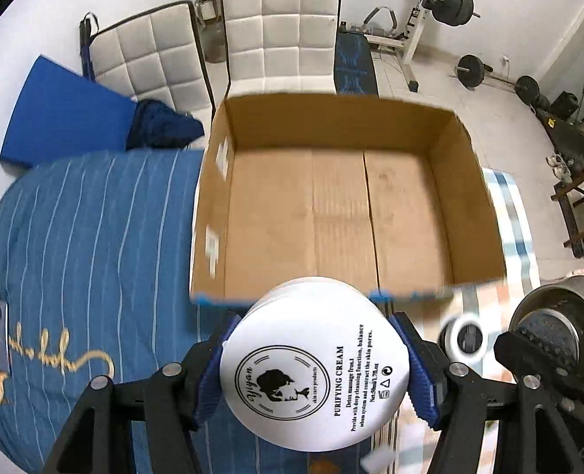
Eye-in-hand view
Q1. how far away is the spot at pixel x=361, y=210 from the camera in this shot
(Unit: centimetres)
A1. 36 centimetres

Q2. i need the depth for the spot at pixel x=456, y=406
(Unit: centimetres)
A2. 5 centimetres

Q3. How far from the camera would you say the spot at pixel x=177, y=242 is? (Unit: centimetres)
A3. 35 centimetres

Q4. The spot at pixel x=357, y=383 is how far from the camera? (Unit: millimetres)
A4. 79 millimetres

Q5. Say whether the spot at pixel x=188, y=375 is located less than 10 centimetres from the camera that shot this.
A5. yes

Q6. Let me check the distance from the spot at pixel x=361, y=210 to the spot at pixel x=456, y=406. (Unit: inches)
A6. 13 inches

